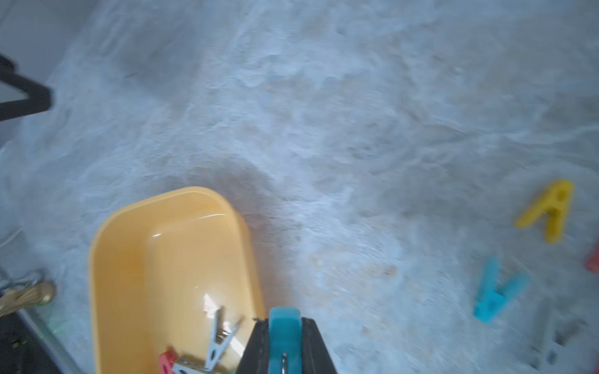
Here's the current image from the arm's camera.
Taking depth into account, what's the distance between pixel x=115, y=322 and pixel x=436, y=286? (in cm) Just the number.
33.0
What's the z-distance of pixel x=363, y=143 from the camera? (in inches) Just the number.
10.7
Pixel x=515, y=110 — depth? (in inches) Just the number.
10.1
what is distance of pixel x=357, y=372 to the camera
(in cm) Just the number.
22.7
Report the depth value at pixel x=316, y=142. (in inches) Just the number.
11.1
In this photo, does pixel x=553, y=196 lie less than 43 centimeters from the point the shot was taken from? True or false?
true
